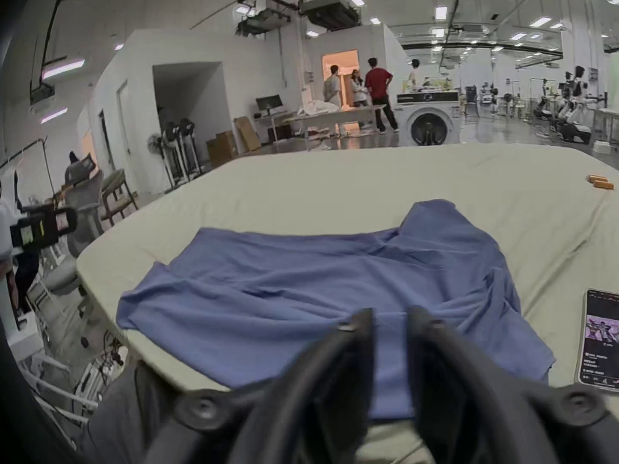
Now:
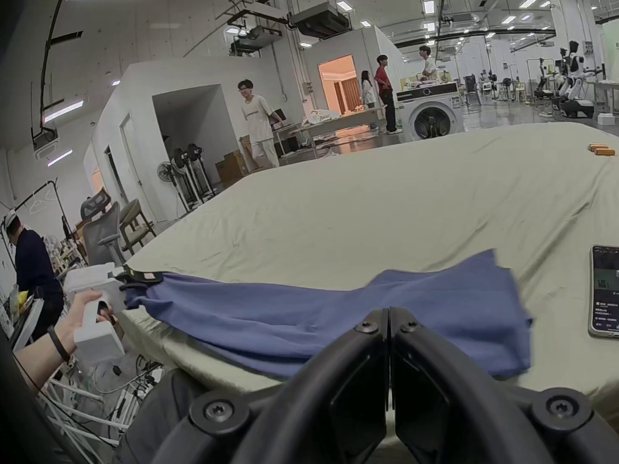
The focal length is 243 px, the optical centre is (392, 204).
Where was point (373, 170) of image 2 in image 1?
[364, 173]
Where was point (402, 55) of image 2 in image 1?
[407, 57]
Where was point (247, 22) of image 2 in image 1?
[257, 3]
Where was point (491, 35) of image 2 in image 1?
[498, 49]
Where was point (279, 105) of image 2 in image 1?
[278, 91]
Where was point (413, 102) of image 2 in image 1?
[412, 106]
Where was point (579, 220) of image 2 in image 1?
[576, 258]
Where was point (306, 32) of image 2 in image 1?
[315, 21]
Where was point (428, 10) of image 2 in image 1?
[439, 16]
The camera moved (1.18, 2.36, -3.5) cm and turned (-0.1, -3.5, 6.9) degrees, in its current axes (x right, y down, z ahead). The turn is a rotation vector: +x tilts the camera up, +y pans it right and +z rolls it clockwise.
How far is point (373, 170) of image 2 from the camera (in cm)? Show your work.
Same point in image 1: (364, 173)
Lens distortion: small
Without the rotation = (364, 173) rotated by (0.1, 3.5, -6.9) degrees = (375, 175)
Disparity in y = 175 − 170 = 5 px, too small to triangulate
Depth by eye ≈ 86.2 cm
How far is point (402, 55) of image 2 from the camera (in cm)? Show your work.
Same point in image 1: (407, 57)
Lens distortion: too large to triangulate
Depth by eye ≈ 734.7 cm
